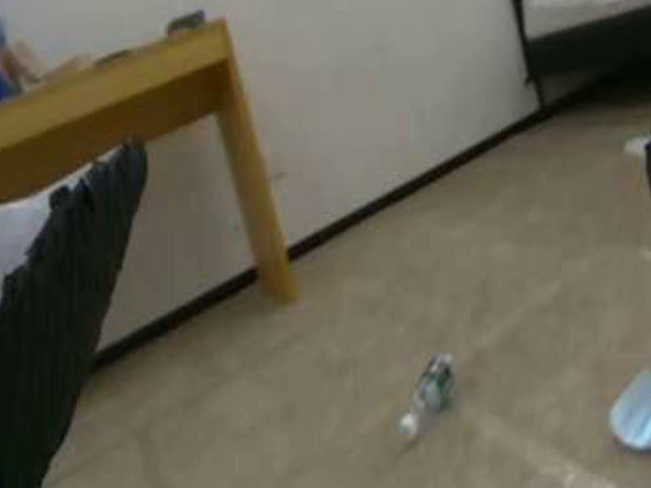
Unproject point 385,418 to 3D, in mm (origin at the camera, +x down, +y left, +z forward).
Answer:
(270, -128, 1316)

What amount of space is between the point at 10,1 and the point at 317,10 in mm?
1203

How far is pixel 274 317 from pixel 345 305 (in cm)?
29.4

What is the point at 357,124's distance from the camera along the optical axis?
2761 millimetres

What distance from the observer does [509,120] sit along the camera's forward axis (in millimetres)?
3055

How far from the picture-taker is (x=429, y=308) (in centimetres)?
170.1

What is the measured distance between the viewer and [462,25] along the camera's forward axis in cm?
293.6

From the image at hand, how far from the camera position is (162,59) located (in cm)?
206.4

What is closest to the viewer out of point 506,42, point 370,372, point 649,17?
point 370,372

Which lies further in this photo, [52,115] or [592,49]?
[592,49]

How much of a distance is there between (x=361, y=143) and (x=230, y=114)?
731mm

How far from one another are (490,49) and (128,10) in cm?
171.7

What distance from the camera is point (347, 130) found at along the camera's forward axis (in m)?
2.74

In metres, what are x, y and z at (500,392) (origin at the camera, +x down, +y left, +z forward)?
(0.218, -0.346, 1.223)

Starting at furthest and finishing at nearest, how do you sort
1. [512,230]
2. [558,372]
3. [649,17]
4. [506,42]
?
1. [506,42]
2. [649,17]
3. [512,230]
4. [558,372]

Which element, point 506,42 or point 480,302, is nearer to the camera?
point 480,302

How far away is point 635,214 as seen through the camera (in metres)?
1.66

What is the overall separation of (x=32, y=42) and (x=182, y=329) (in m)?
0.98

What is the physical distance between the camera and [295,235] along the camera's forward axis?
2.68 metres

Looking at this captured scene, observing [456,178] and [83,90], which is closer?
[83,90]

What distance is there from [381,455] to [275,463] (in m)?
0.25

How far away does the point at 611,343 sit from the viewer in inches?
47.51

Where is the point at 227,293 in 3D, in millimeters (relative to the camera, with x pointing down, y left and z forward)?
(147, 399, 2596)
